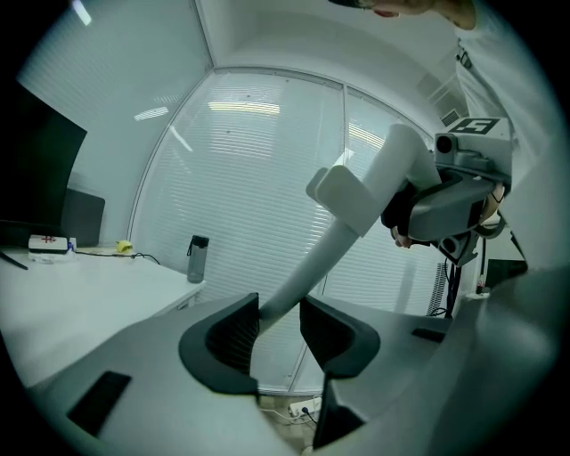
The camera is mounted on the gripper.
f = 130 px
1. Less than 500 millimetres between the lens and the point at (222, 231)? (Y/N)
N
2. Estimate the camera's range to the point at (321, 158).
686 millimetres
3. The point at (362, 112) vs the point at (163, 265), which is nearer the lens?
The point at (163, 265)
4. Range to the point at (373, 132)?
742 millimetres
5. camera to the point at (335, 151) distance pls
698 millimetres
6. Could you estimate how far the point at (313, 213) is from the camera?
661 millimetres
